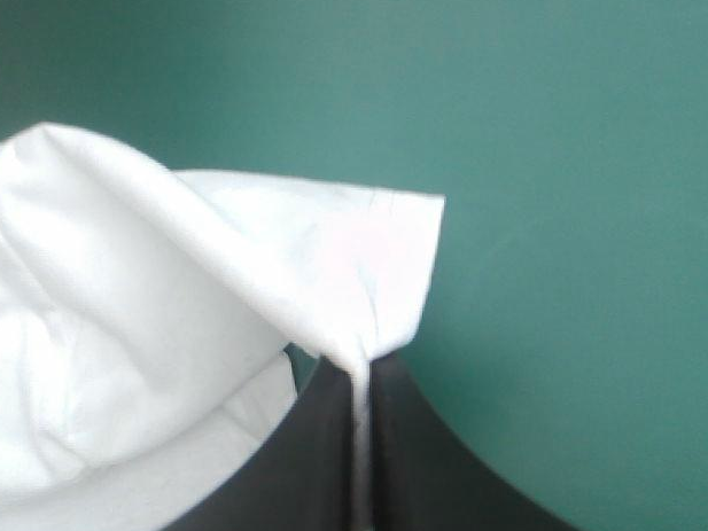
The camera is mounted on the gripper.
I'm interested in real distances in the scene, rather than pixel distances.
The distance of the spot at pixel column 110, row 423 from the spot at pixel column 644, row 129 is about 21.5 cm.
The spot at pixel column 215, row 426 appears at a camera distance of 19.5 cm.
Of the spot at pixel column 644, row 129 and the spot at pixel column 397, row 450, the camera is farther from the spot at pixel column 644, row 129.
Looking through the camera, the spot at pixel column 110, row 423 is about 18.7 cm away.
